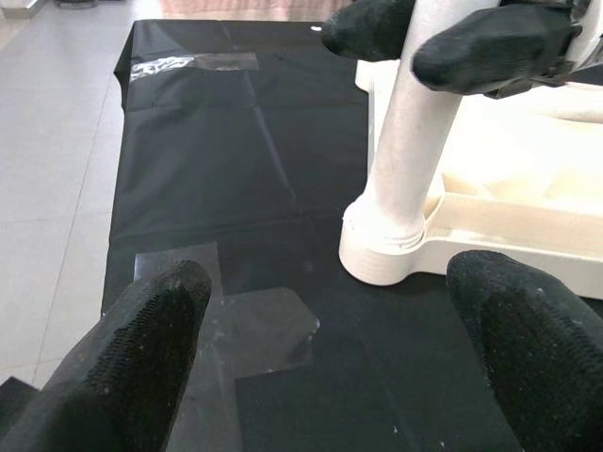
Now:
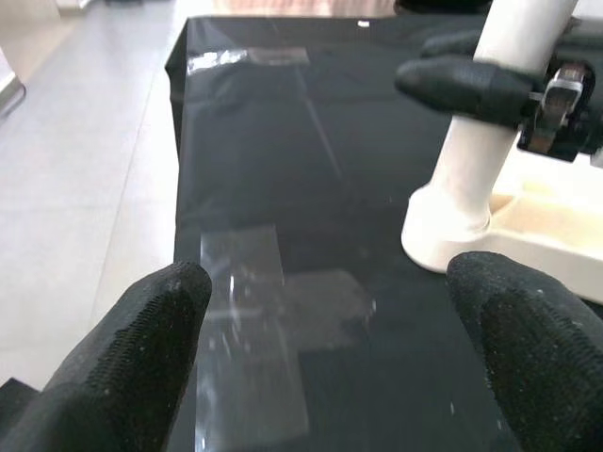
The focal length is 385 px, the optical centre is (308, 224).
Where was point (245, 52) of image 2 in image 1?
[193, 57]
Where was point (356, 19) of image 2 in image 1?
[310, 23]
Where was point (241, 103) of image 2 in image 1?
[186, 111]
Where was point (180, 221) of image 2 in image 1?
[113, 241]
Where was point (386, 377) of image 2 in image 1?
[328, 400]
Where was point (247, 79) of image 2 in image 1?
[193, 86]
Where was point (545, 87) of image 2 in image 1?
moved
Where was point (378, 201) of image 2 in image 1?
[325, 211]
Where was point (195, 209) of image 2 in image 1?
[131, 227]
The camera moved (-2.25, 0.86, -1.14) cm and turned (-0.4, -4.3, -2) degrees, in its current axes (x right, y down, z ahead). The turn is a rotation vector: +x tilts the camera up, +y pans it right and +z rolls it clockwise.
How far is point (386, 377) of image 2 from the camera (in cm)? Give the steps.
Match in image 1: (328, 400)
Lens distortion: small
Corrected for the turn = (328, 400) rotated by (0.4, 4.3, 2) degrees = (351, 399)
Parallax in x = 351 − 386 = -35 px
Pixels from centre = 351 − 308 = 43 px
Depth = (focal length × move right − pixels from centre × move ahead) / parallax = (385 × (-2.25) − 43 × (-1.14)) / (-35) = (-866.25 − (-49.02)) / (-35) = -817.23 / (-35) = 23.3 cm
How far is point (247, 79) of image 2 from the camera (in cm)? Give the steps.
Match in image 1: (193, 86)
Lens distortion: small
Corrected for the turn = (193, 86) rotated by (0.4, 4.3, 2) degrees = (228, 82)
Parallax in x = 228 − 247 = -19 px
Pixels from centre = 228 − 308 = -80 px
Depth = (focal length × move right − pixels from centre × move ahead) / parallax = (385 × (-2.25) − (-80) × (-1.14)) / (-19) = (-866.25 − 91.2) / (-19) = -957.45 / (-19) = 50.4 cm
